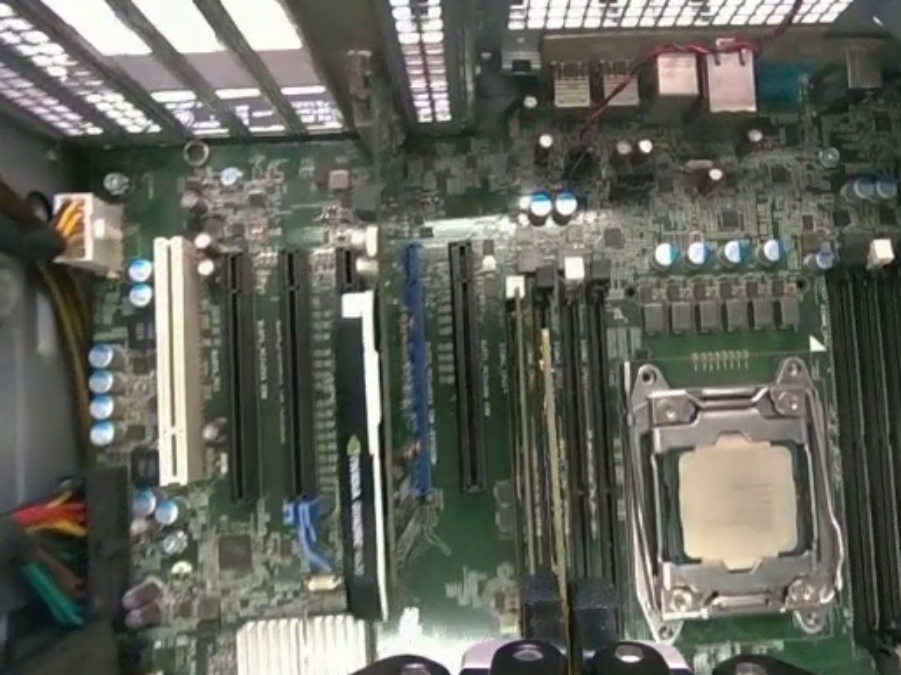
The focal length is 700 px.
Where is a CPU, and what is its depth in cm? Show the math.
Position in the image: (740, 504)
Endpoints: (731, 436), (743, 566)
Span in pixels = sqrt((743 - 731)^2 + (566 - 436)^2) = 131 px
Actual span ≈ 4.8 cm
Depth = focal length * actual span / span in pixels = 700 * 4.8 / 131 = 25.6 cm
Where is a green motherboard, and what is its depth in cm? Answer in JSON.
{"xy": [714, 201], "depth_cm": 26.7}
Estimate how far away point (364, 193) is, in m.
0.196
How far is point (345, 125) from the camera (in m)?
0.248
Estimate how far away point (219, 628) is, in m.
0.246
